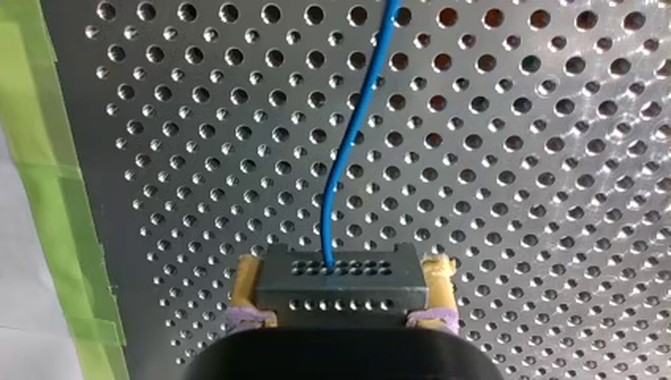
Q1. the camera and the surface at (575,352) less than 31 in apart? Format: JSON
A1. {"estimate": true}

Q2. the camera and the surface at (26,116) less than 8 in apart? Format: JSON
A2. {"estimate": false}

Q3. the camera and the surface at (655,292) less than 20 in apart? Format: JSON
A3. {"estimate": true}

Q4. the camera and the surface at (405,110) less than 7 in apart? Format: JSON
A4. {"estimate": false}

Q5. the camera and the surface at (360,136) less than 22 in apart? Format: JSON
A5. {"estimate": true}

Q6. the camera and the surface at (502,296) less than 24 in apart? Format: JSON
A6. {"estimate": true}

